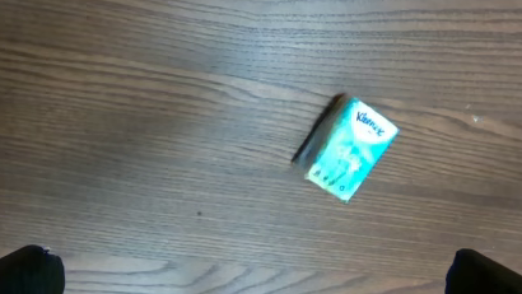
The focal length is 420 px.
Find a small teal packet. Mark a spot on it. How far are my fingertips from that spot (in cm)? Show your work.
Where the fingertips would meet: at (246, 266), depth ≈ 9.5 cm
Small teal packet: at (346, 144), depth ≈ 32.4 cm
Forward = object depth - fingertip depth = 32.4 - 9.5 = 22.9 cm
Right of the fingertips ≈ 7.6 cm
Down from the fingertips ≈ -1.4 cm
Straight-line distance = √(forward² + right² + down²) = √(22.9² + 7.6² + (-1.4)²) = 24.2 cm
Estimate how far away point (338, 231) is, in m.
0.370
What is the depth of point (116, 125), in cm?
32.2
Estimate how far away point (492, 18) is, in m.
0.355
